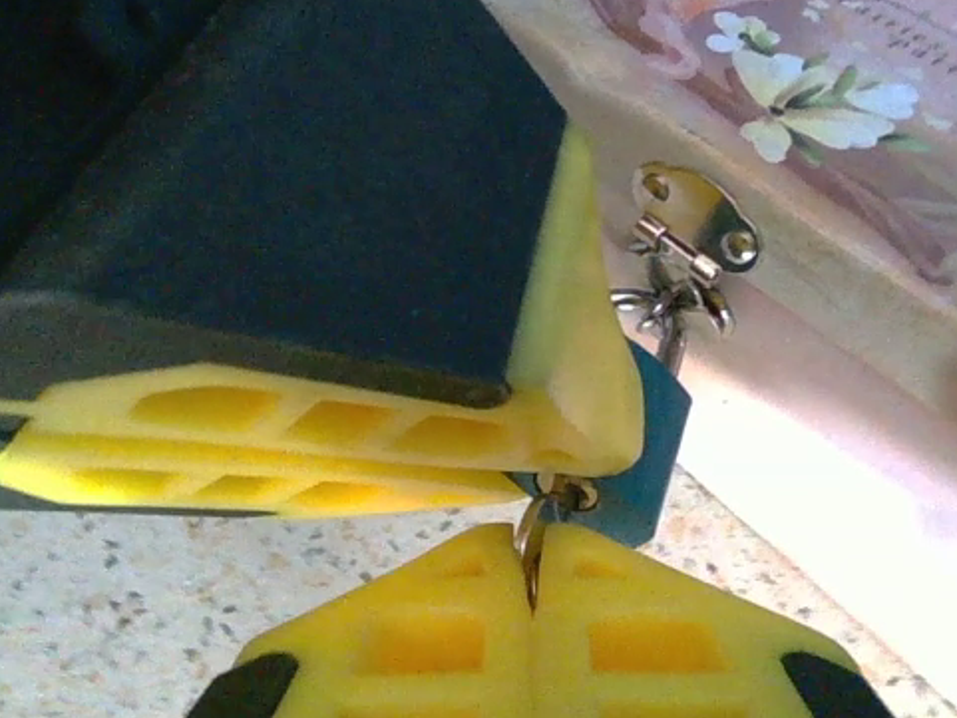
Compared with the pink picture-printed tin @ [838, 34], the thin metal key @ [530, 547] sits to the left in the photo.
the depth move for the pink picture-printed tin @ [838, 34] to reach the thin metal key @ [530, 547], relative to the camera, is closer
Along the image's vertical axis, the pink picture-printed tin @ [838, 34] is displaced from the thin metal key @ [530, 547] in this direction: up.
